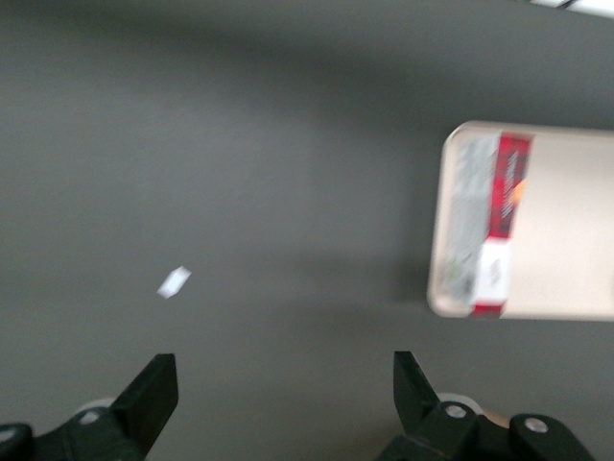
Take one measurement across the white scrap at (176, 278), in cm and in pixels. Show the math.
Physical span ≈ 5.0 cm
Edge pixels: (162, 297), (185, 268)
Span in pixels = √((185 - 162)² + (297 - 268)²) = 37 px
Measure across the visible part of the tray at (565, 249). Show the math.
Physical span ≈ 27.9 cm
Edge pixels: (520, 318), (524, 126)
Span in pixels = √((524 - 520)² + (318 - 126)²) = 192 px
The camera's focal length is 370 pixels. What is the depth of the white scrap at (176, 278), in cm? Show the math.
Depth = focal length × physical span / span in pixels = 370 × 5.0 / 37 = 50.0 cm
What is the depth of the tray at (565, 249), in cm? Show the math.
Depth = focal length × physical span / span in pixels = 370 × 27.9 / 192 = 53.8 cm
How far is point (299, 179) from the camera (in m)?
0.499
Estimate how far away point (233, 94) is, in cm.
47.7
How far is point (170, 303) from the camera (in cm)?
50.7
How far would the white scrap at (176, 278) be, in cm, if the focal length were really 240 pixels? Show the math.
Depth = focal length × physical span / span in pixels = 240 × 5.0 / 37 = 32.4 cm
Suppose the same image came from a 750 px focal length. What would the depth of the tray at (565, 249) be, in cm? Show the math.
Depth = focal length × physical span / span in pixels = 750 × 27.9 / 192 = 109.0 cm
